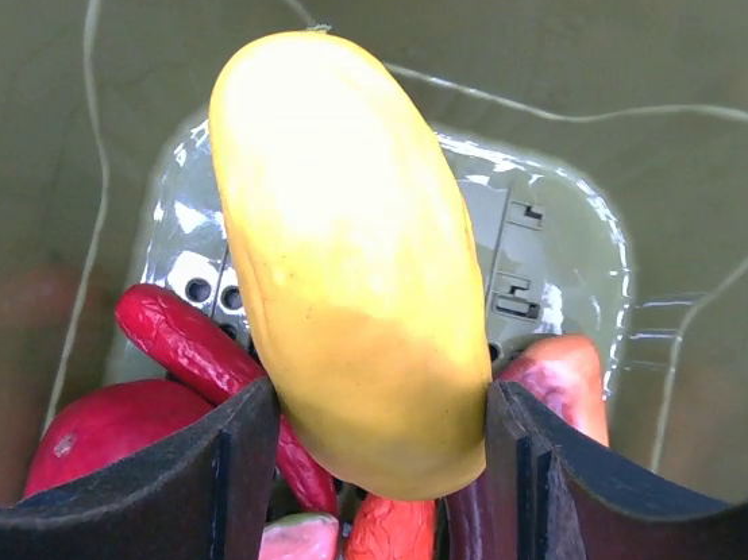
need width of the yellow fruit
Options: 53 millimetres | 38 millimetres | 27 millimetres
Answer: 53 millimetres
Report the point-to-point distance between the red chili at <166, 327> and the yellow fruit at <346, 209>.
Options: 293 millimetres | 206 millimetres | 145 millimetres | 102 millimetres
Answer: 145 millimetres
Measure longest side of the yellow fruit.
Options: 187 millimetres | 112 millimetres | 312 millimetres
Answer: 112 millimetres
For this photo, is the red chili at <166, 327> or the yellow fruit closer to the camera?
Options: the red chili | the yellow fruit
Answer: the yellow fruit
